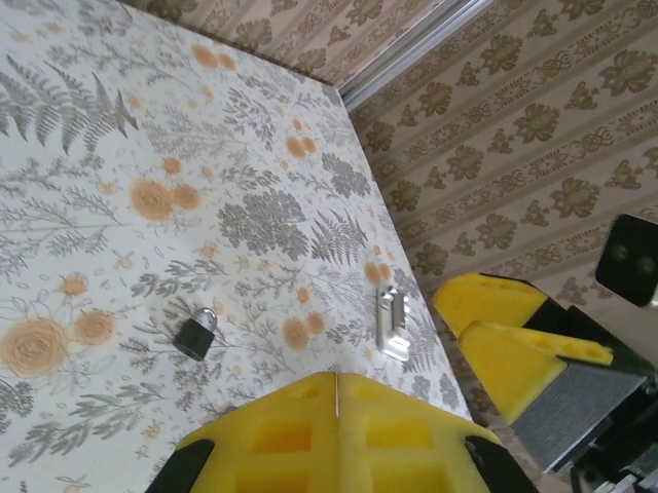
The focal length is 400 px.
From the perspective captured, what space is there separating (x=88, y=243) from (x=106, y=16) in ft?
0.961

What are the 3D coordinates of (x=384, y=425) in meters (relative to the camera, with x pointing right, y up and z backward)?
(0.009, -0.031, -0.068)

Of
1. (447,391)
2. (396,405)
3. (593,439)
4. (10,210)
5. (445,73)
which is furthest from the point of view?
(445,73)

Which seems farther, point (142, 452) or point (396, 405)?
point (142, 452)

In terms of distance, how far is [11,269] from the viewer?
299 millimetres

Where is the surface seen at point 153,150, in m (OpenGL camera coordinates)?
(-0.196, 0.106, -0.436)

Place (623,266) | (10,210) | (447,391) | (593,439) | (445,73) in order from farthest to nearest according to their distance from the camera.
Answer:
(445,73) > (447,391) > (10,210) > (623,266) > (593,439)

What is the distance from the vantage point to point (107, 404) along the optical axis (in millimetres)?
310

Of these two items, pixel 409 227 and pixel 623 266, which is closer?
pixel 623 266

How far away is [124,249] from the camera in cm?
36.9

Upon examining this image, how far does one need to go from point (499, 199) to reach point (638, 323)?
55.6cm

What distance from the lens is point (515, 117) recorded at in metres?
0.690

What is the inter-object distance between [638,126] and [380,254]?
433 millimetres

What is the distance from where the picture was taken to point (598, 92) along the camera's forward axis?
0.616 meters

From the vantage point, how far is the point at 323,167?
0.678 meters

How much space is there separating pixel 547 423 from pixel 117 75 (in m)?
0.502

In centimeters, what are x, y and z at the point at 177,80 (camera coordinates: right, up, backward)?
(-19.7, 21.2, -50.5)

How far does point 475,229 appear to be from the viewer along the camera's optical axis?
0.743 metres

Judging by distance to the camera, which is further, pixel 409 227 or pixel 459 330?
pixel 409 227

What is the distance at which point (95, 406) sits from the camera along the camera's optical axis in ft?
0.994

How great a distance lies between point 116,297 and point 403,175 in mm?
616

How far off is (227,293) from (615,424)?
0.353m

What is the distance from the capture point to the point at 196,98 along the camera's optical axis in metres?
0.519
